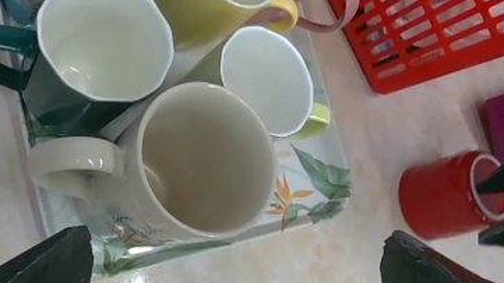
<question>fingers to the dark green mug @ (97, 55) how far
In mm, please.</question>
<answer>225 millimetres</answer>
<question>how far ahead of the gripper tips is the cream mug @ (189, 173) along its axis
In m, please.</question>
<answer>0.175 metres</answer>
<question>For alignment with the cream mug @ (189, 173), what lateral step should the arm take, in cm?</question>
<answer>left by 3.2 centimetres</answer>
